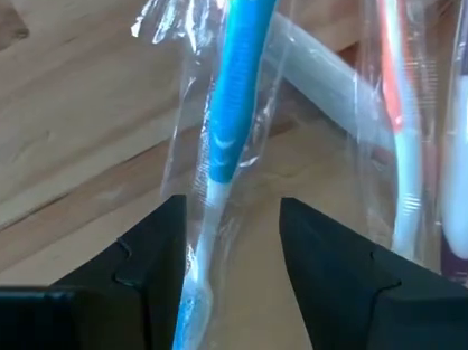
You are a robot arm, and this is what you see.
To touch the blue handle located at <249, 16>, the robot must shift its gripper zero centimetres to the right, six centimetres up and zero centimetres back.
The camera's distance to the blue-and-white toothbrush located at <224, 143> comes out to ten centimetres.
